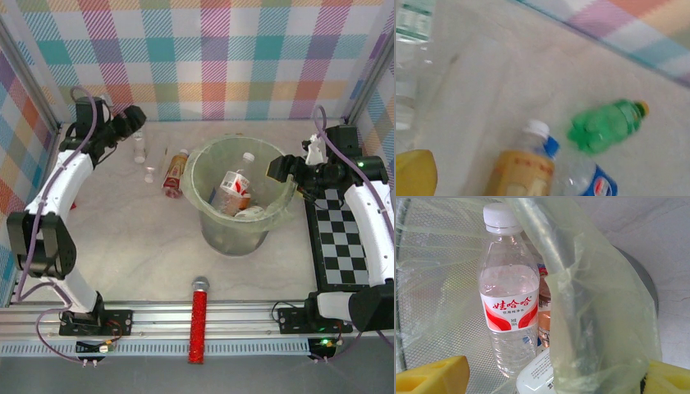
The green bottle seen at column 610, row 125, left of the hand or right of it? Right
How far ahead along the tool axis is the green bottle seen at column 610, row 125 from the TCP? ~254 mm
